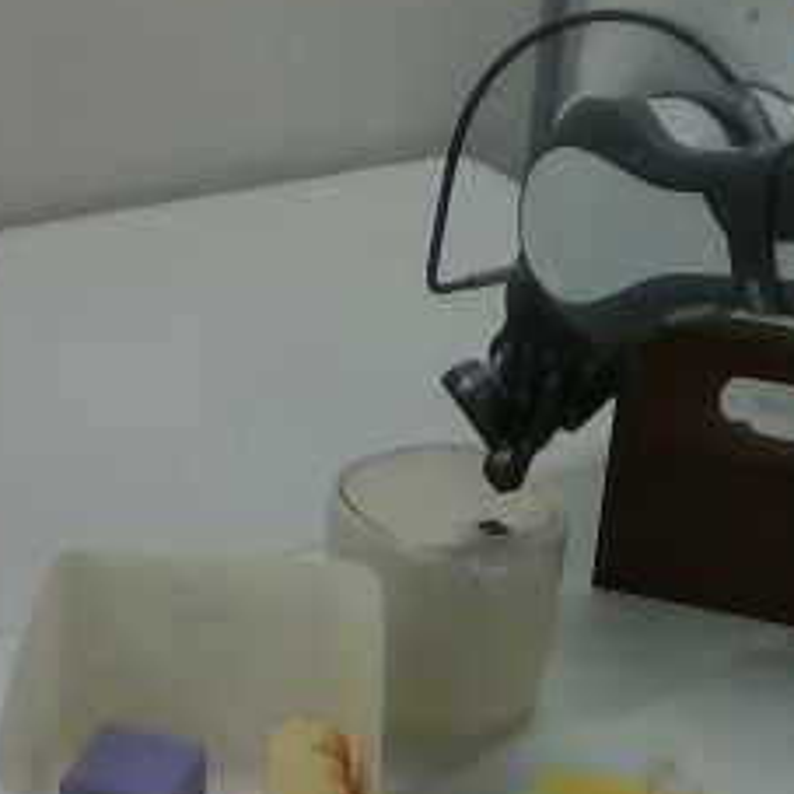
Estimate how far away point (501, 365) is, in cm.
112.0
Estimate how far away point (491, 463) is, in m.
1.202
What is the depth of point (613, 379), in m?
1.184
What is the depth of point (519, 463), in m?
1.200
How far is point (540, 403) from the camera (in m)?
1.151
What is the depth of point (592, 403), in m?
1.191
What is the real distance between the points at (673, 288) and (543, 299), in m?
0.212
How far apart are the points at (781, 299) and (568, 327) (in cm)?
26.0
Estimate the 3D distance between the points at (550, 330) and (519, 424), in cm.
8.4
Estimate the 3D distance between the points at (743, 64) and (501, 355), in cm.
22.8
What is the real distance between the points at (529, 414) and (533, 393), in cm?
1.4
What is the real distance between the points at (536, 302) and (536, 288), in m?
0.008
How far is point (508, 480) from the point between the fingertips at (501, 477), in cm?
1.4
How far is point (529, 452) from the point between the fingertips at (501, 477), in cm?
3.1
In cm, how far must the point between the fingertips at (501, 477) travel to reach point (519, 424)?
6.1
